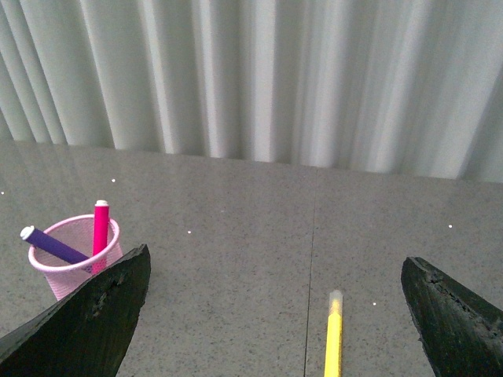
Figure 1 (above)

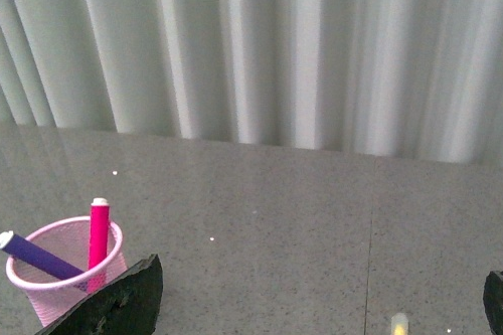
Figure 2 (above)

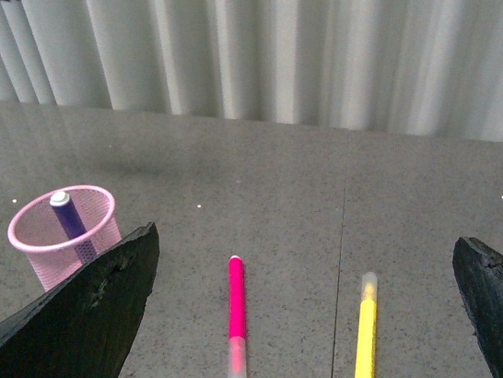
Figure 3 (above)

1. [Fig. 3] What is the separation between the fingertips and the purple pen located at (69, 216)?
28.5 centimetres.
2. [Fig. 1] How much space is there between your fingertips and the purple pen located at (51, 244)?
29.7 centimetres.
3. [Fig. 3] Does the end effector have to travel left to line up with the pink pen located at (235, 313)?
Yes.
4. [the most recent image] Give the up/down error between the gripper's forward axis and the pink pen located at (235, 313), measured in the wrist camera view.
21.9 centimetres down.
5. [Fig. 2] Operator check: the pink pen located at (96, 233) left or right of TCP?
Left.
